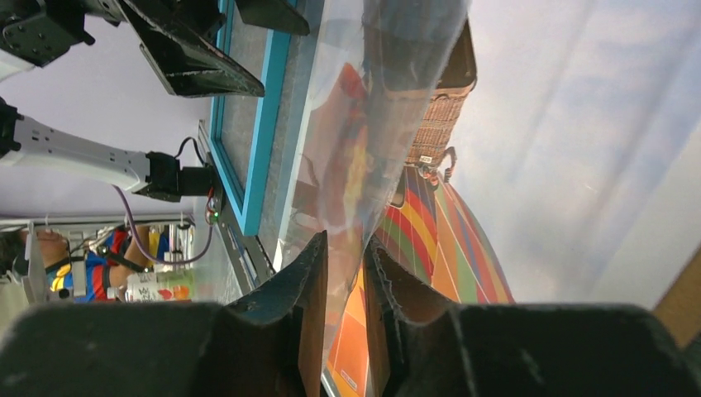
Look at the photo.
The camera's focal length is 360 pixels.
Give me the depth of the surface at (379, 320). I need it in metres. Close to 0.074 m.
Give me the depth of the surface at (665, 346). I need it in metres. Close to 0.031 m.
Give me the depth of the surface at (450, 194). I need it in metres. Close to 0.188 m.
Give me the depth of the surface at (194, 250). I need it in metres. Close to 1.061 m.
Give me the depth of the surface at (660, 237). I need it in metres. Close to 0.113 m.
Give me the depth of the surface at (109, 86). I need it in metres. Close to 0.863 m.
